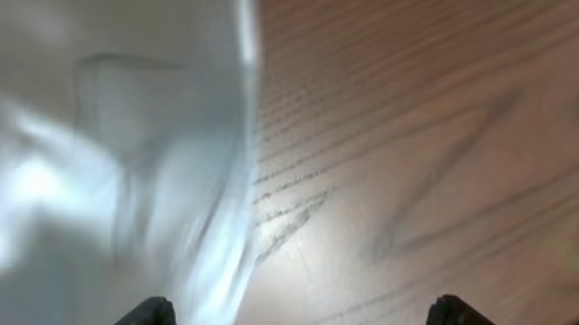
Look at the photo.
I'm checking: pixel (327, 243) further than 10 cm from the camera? yes
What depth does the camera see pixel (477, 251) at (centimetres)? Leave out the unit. 27.5
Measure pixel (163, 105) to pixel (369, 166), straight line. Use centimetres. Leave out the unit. 10.1
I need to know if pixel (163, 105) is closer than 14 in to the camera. yes
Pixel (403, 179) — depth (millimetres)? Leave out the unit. 241
